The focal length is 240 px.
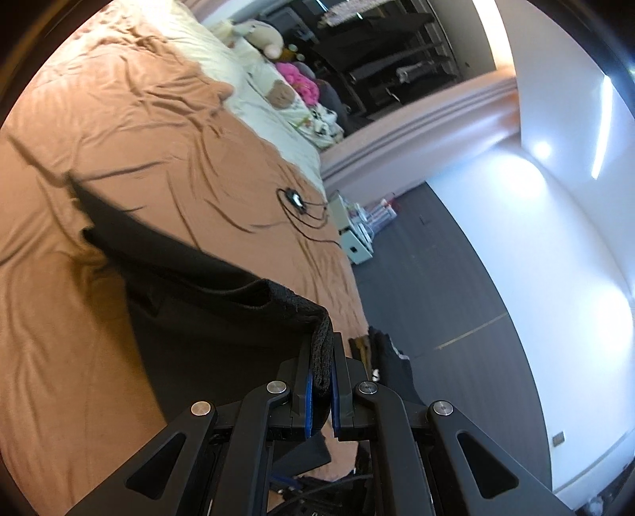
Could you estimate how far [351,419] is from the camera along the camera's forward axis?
0.066m

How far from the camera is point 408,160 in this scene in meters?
1.614

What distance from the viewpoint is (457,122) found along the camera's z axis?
1324 mm

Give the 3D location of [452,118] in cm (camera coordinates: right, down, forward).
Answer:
(95.4, -113.8, 129.9)

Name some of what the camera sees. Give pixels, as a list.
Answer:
- tan bedspread (99, 179)
- black cable (296, 201)
- cloth (191, 270)

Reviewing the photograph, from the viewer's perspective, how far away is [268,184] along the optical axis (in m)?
0.667

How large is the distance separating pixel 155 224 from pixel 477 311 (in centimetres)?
163.2

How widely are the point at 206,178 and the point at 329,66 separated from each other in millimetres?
1848

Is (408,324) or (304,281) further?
(408,324)

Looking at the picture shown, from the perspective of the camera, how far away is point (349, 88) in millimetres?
1863

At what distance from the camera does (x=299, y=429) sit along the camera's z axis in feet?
0.205

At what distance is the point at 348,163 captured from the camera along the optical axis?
1.580m

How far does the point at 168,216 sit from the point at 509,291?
5.662 feet

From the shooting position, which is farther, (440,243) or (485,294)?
(440,243)

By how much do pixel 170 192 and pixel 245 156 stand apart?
0.324 metres

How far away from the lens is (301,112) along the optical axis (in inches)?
52.87

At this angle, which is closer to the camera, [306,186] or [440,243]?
[306,186]

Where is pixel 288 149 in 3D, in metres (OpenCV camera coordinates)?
(-0.148, -0.586, 1.025)
